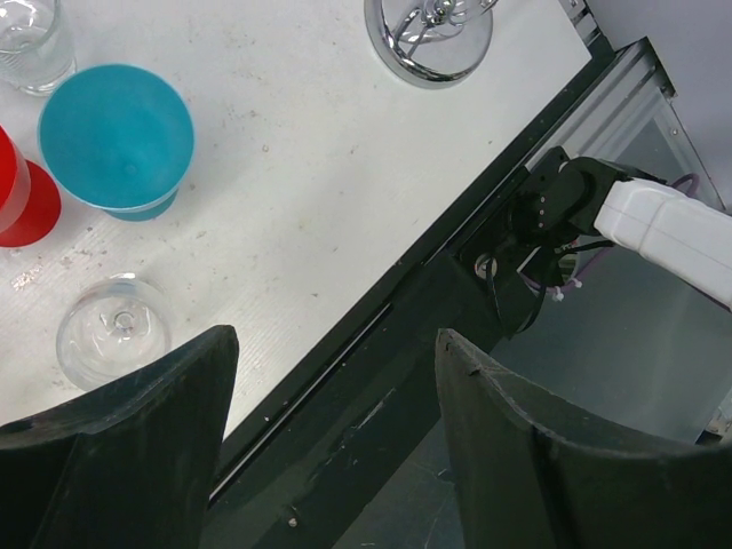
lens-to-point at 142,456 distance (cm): 8.2
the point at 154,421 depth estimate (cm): 8.7
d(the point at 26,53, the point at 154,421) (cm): 32.6
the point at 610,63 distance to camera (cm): 65.3
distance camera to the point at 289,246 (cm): 48.7
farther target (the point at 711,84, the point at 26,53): point at 711,84
